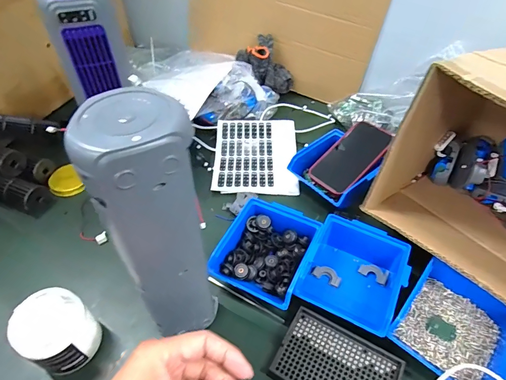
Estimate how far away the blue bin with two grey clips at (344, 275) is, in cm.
45.8
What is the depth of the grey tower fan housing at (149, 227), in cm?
33.7
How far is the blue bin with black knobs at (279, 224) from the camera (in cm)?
48.1
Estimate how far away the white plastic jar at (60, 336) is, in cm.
39.7
